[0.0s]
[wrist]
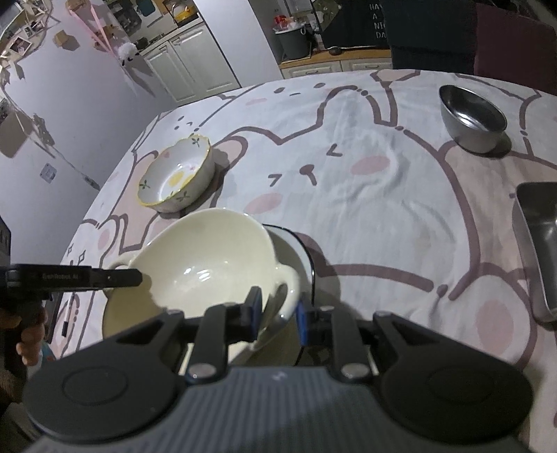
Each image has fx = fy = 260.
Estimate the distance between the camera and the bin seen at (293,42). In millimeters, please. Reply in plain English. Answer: Close to 1609 millimetres.
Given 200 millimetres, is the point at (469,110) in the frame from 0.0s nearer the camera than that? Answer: No.
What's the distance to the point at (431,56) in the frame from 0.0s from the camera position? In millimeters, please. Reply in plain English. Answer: 720 millimetres, roughly.
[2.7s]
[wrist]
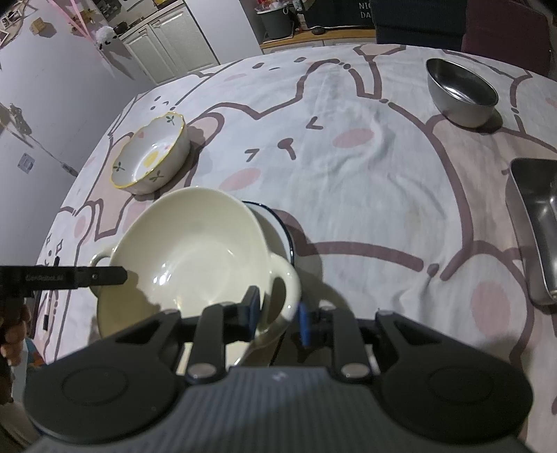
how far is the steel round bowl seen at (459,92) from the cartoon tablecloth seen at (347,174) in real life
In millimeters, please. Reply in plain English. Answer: Approximately 225 millimetres.
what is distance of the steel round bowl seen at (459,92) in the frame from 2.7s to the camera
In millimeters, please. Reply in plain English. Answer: The depth is 253 millimetres.
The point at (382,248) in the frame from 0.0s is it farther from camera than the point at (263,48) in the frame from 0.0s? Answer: No.
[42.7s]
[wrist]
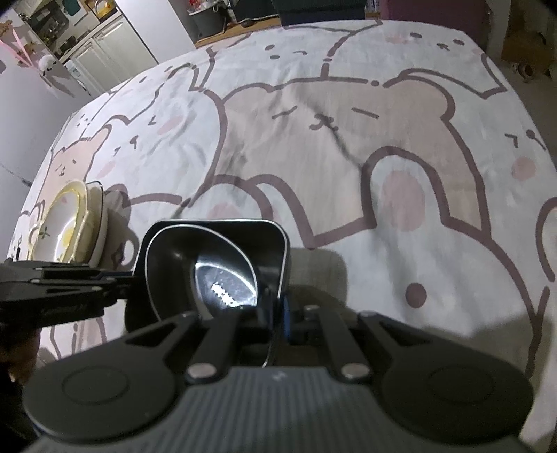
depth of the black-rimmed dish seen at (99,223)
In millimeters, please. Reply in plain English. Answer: 273 millimetres, roughly.
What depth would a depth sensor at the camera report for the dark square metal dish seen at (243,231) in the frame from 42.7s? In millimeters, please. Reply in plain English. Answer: Roughly 179 millimetres from the viewpoint.
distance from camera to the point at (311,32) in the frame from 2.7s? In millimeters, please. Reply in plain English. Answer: 1556 millimetres, roughly.
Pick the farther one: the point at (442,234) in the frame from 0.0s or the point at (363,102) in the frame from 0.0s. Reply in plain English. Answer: The point at (363,102) in the frame from 0.0s.
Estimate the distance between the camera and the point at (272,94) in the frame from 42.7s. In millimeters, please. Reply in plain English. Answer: I'd say 326 millimetres.
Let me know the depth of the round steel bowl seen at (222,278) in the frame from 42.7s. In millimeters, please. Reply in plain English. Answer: It's about 183 millimetres away.
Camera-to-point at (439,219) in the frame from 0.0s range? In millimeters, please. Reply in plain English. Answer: That's 230 millimetres.
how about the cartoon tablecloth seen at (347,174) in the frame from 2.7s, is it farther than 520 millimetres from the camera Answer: No.
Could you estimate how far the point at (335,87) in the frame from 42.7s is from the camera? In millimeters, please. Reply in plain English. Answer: That's 301 millimetres.
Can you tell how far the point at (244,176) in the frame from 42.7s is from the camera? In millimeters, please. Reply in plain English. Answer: I'd estimate 280 millimetres.
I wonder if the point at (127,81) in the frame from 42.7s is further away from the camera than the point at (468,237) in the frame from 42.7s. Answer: Yes.
